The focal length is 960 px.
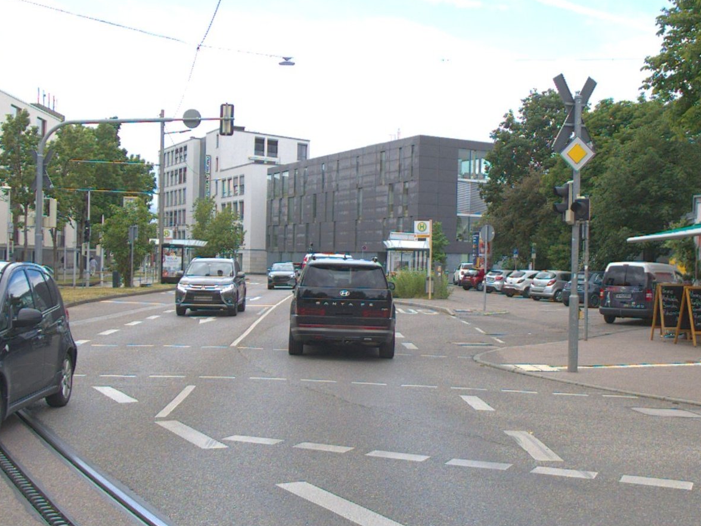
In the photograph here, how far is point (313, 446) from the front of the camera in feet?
27.7

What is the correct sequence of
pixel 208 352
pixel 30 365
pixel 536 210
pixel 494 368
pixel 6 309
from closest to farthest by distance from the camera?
pixel 30 365, pixel 6 309, pixel 494 368, pixel 208 352, pixel 536 210

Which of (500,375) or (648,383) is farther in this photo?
(500,375)

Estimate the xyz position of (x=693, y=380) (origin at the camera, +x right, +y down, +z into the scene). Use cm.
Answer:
(529, 174, 1481)

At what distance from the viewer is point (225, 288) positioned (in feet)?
93.6

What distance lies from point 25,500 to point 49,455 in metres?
1.37

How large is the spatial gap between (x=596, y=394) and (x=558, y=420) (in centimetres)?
318

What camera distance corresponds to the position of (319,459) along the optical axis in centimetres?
790

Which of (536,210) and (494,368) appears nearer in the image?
(494,368)

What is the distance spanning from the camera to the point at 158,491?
665 cm

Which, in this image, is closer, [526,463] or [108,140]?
[526,463]

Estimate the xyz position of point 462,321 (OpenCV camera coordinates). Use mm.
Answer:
(3377, 1684, 28961)

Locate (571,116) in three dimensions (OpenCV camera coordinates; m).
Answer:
(14.57, -9.18, 63.29)

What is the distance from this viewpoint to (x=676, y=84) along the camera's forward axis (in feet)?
95.1

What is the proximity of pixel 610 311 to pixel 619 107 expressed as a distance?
24.8m

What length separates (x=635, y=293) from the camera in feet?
92.9

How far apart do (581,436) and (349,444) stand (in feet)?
7.70

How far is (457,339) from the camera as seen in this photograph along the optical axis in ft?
73.7

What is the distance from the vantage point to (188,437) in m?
8.75

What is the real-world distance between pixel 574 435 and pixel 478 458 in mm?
1612

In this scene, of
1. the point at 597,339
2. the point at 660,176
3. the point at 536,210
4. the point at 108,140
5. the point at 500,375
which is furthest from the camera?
the point at 108,140

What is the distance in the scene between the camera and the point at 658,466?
7.98 metres

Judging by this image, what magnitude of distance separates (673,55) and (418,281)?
18685 millimetres
